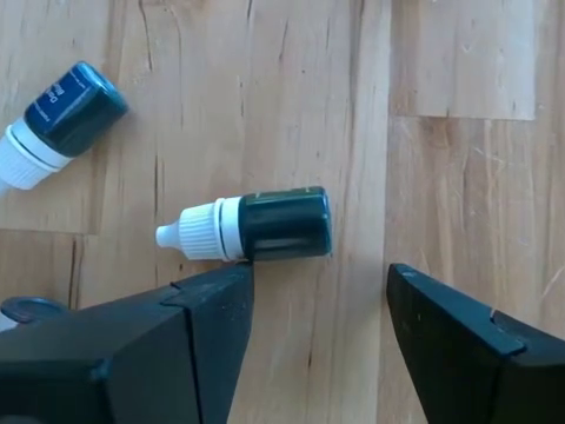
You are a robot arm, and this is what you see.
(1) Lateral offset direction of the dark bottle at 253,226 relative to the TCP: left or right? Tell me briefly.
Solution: Left for the dark bottle at 253,226.
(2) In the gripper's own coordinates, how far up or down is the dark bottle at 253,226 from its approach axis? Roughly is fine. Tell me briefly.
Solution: Jog 16 mm up.
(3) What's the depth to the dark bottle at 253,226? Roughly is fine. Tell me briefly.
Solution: The depth is 103 mm.
